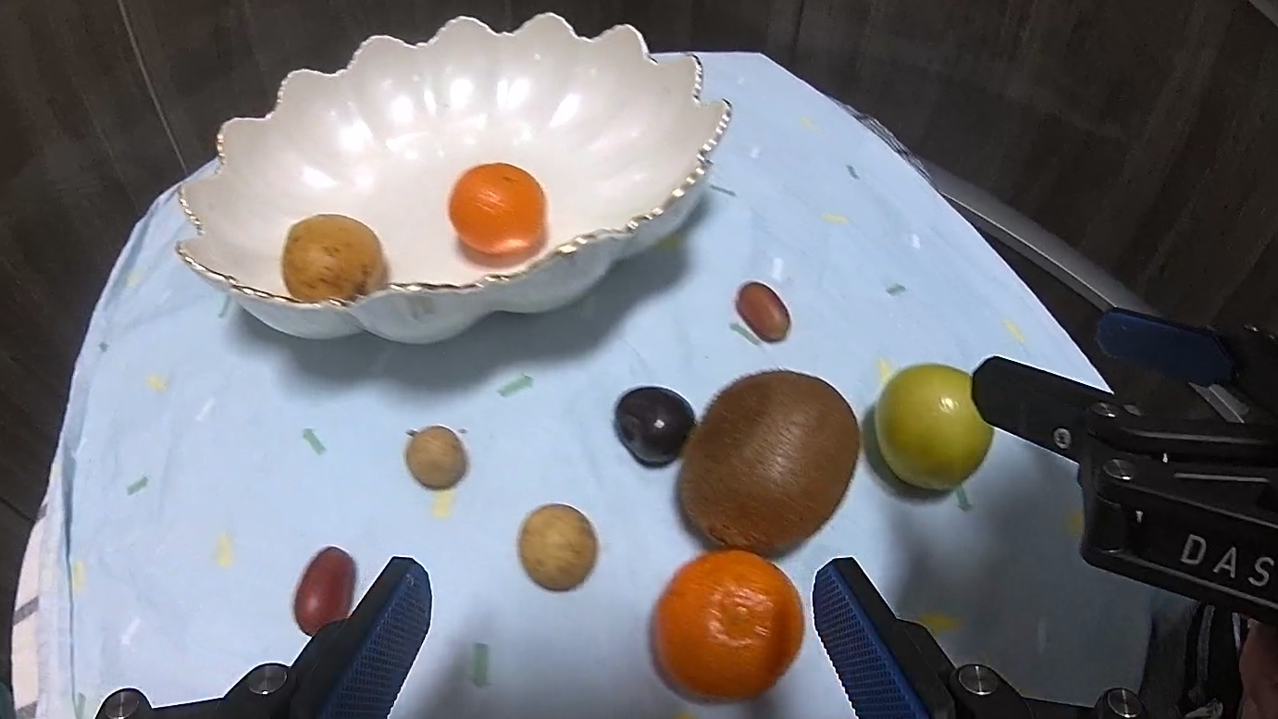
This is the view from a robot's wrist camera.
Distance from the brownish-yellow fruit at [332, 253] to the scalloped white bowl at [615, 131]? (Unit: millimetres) Approximately 186 millimetres
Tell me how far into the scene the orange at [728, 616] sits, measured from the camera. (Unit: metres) Approximately 0.14 metres
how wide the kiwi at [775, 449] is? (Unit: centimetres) Approximately 5 centimetres
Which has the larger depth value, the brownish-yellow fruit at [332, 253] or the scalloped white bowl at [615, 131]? The scalloped white bowl
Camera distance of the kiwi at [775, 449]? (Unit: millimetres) Approximately 161 millimetres
